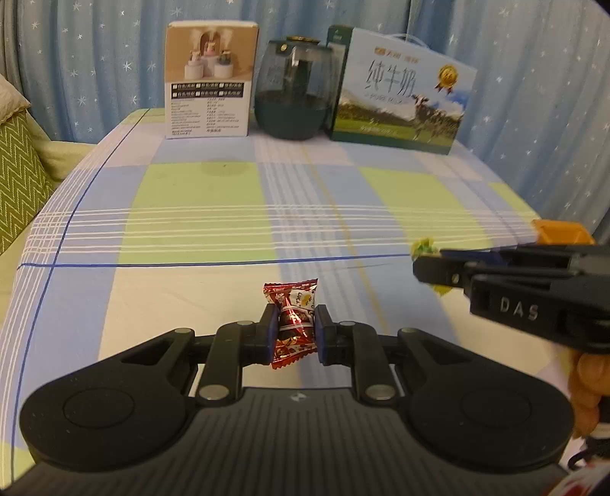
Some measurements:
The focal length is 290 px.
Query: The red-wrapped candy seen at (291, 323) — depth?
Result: 14.2cm
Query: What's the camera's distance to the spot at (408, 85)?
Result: 41.5cm
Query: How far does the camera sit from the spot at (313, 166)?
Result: 39.0cm
